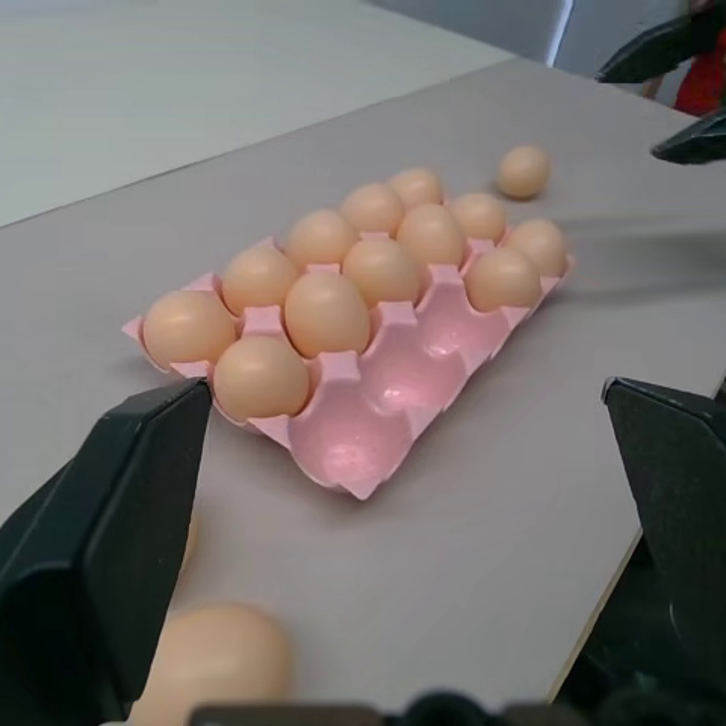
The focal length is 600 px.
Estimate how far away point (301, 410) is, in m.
0.247
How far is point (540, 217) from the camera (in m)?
0.443
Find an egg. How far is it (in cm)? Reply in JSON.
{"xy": [259, 381], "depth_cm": 23.1}
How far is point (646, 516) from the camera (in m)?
0.090
